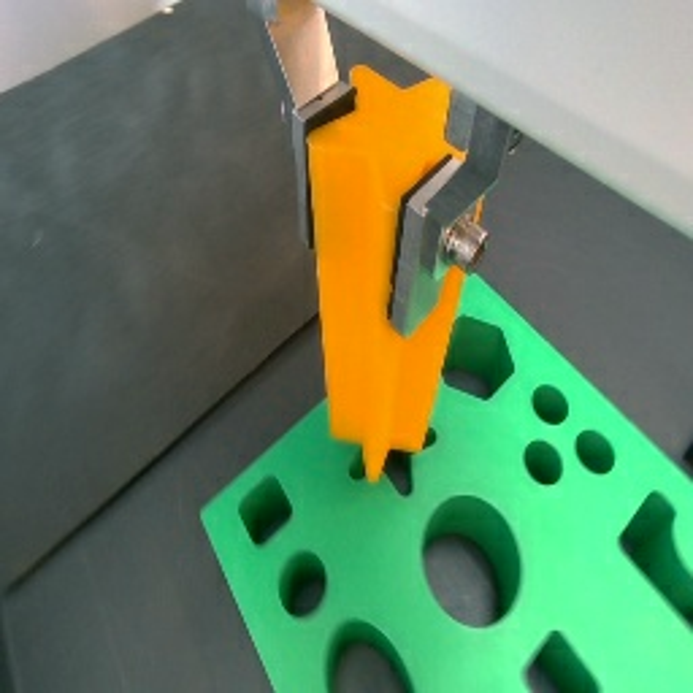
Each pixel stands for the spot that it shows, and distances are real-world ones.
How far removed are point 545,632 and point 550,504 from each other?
0.051 metres

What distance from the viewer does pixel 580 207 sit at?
1.343 feet

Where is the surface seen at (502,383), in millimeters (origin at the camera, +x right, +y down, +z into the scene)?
(117, 18, 301)

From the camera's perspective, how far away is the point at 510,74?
70 millimetres

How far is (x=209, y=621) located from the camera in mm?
268

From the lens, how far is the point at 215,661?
258 mm

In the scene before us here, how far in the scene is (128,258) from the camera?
29.9cm

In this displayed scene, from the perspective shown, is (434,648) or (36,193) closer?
(434,648)

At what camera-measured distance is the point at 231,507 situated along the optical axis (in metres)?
0.249

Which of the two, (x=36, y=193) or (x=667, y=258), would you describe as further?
(x=667, y=258)

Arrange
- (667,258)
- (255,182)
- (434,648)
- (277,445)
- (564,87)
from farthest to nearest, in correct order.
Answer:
(667,258) > (255,182) > (277,445) > (434,648) > (564,87)

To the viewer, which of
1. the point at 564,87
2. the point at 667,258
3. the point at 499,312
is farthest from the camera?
the point at 667,258

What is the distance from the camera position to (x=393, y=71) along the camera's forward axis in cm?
37.7

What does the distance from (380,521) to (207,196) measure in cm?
21.7

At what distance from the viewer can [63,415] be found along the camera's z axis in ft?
0.946

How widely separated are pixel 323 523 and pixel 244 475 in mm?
54

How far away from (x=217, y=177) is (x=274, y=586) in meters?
0.224

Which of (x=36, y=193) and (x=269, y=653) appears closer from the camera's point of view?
(x=269, y=653)

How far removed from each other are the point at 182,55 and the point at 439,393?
10.13 inches

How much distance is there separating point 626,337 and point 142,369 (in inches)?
14.85

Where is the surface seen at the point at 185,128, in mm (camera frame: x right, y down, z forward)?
(-113, -122, 311)

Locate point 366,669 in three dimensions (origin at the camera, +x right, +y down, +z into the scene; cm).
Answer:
(1.6, 14.0, 24.4)

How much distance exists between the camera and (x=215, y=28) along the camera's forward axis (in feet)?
1.033
